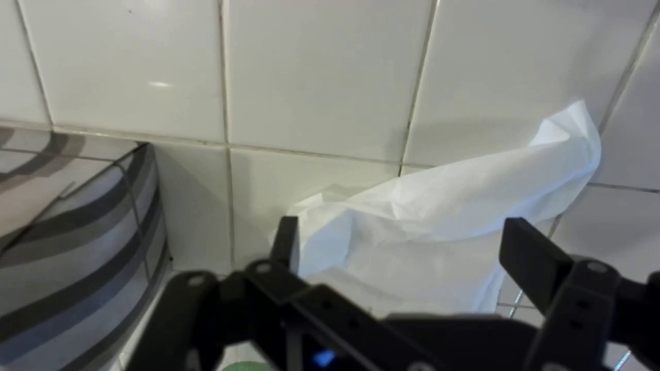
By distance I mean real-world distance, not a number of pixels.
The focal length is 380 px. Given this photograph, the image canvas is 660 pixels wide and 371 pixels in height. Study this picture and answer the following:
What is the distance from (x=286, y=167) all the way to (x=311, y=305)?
0.16m

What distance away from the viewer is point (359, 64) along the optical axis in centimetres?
20.9

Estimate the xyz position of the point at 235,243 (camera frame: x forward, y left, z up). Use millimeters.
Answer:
(279, 70, -42)

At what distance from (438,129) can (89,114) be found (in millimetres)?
215

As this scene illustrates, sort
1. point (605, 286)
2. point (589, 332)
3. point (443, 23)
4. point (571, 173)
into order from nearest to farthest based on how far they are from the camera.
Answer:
point (589, 332)
point (605, 286)
point (443, 23)
point (571, 173)

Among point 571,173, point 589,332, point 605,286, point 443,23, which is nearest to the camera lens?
point 589,332

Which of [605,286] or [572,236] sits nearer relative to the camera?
[605,286]

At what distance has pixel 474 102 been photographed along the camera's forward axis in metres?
0.22

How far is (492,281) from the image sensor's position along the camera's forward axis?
27.1 centimetres

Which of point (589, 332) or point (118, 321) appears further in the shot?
point (118, 321)

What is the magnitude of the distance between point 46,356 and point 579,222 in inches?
12.07

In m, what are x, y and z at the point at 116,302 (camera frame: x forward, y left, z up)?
(0.210, 0.119, -0.065)

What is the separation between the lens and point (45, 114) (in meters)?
0.24

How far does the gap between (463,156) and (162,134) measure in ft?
0.62

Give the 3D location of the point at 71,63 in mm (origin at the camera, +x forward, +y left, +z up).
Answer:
(220, 151, 72)

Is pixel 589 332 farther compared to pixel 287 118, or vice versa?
pixel 287 118

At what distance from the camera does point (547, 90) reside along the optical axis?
211 mm

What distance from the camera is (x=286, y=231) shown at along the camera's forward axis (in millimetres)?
140

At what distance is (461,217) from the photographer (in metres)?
0.23

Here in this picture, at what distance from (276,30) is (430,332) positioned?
0.17 meters

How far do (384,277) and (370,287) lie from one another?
14mm

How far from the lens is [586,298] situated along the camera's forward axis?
0.09 metres

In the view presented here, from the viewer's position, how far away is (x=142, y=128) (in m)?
0.24
